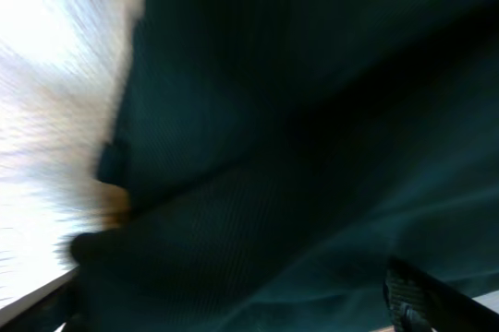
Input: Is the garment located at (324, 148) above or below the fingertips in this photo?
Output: Above.
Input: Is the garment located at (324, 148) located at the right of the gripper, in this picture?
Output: Yes.
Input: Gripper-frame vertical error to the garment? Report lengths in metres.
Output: 0.032 m up.
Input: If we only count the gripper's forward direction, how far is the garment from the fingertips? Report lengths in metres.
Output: ~0.026 m.
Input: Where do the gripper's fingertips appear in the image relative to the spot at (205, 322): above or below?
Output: Above.
